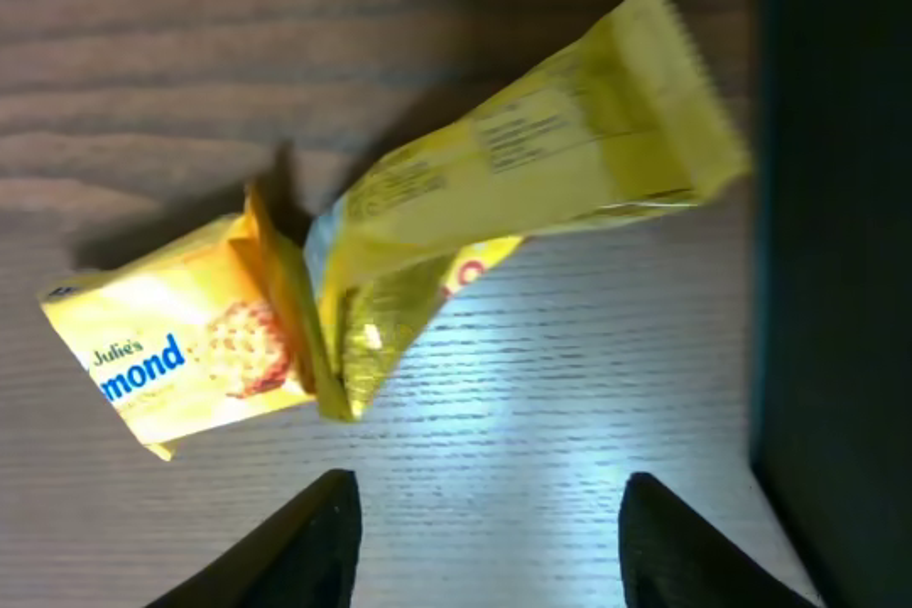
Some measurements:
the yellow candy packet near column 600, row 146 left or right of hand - right
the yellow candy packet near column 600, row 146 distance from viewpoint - 0.11 metres
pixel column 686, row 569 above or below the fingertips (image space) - below
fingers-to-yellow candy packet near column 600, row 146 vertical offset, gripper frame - up 0.05 metres
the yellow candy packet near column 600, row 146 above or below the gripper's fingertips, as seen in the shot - above
